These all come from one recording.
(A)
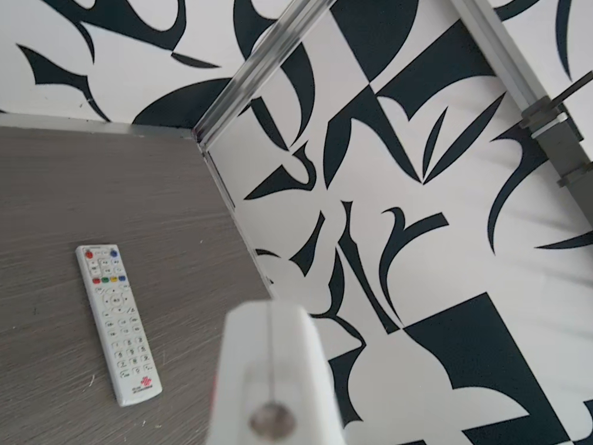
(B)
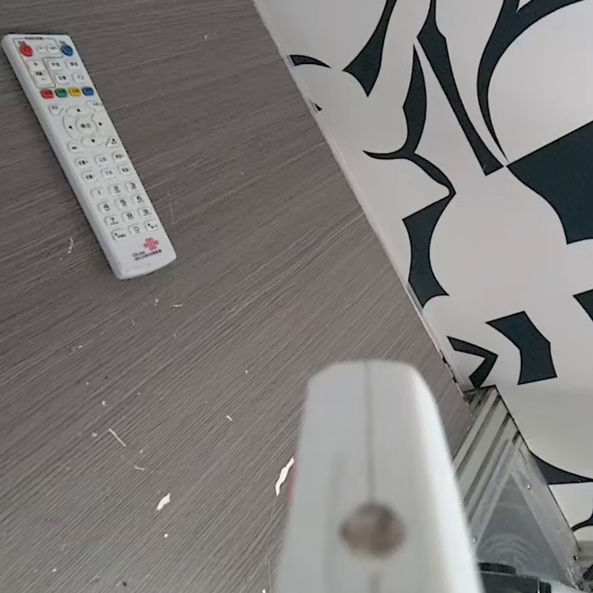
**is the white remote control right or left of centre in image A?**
Left.

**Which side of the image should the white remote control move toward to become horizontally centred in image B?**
Right.

